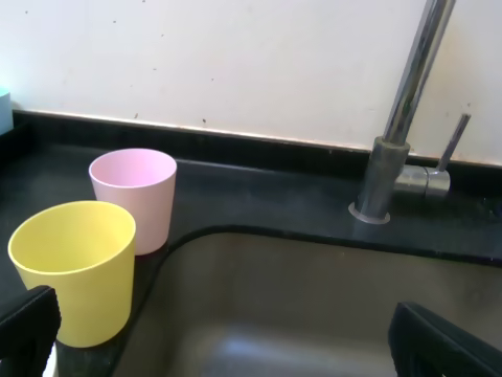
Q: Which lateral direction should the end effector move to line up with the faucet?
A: right
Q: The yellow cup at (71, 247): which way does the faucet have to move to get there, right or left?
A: left
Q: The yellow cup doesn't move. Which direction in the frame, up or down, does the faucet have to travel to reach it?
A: down
